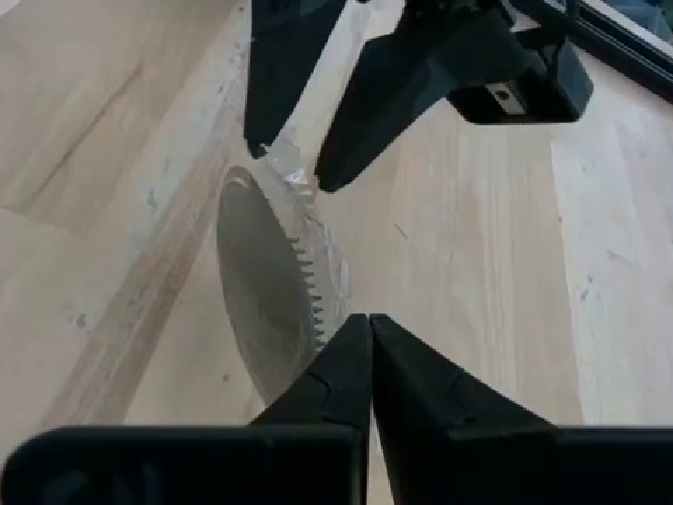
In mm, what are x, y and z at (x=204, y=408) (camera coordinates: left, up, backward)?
(54, -63, -181)

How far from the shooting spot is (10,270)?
0.17m

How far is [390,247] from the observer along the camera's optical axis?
10.42 inches

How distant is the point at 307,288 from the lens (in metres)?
0.13

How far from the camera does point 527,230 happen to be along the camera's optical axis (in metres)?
0.33

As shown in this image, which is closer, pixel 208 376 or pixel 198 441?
pixel 198 441

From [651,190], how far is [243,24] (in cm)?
39.8

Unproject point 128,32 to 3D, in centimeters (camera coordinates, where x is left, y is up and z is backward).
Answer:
(12.1, 12.7, -25.9)

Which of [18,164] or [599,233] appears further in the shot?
[599,233]

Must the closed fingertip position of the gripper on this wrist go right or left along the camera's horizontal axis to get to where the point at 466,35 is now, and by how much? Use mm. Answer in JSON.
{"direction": "right", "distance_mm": 33}

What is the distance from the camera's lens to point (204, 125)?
25.0cm

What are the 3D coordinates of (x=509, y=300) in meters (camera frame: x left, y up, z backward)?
(-0.107, -0.030, -0.285)

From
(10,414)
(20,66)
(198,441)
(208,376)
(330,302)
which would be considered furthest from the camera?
(20,66)

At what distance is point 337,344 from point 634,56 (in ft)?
2.07

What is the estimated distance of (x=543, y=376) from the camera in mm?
265

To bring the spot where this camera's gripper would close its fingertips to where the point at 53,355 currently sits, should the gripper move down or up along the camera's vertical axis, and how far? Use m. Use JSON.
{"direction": "down", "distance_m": 0.020}

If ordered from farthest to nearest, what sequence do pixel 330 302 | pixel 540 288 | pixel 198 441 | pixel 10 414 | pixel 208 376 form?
pixel 540 288 > pixel 208 376 > pixel 10 414 > pixel 330 302 > pixel 198 441

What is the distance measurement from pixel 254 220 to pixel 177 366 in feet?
0.28

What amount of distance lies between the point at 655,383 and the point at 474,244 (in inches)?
6.04

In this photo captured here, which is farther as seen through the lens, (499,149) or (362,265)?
(499,149)

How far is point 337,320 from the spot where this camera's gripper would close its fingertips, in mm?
22

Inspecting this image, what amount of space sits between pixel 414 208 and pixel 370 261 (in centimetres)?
5.7

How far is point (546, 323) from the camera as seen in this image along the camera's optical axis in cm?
28.8

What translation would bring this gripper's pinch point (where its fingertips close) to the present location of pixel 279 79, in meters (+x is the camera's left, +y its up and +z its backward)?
(0.023, 0.068, -0.017)

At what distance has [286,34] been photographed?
124 millimetres

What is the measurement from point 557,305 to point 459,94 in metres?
0.17

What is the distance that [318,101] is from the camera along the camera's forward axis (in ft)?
0.98
